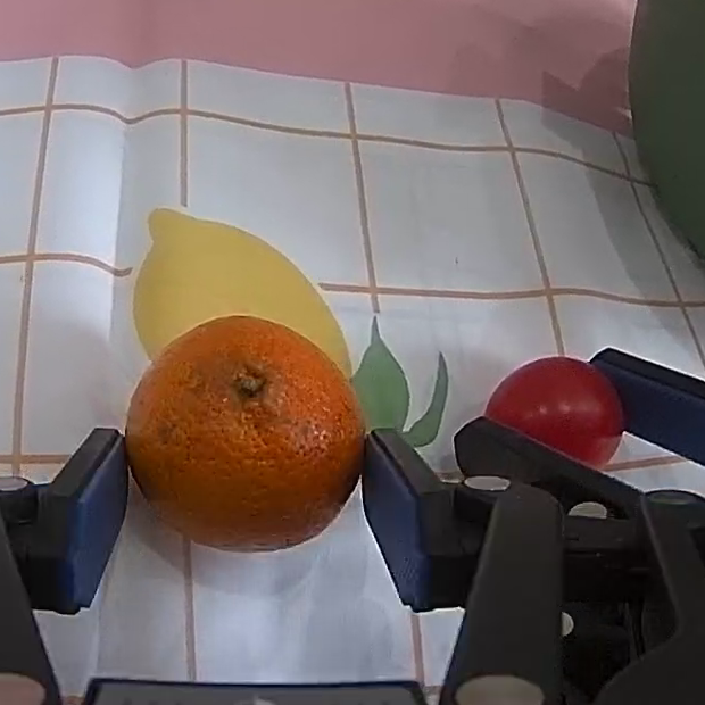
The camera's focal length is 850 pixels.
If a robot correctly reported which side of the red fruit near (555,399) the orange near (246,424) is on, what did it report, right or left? left
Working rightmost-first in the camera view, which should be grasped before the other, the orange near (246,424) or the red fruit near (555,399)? the red fruit
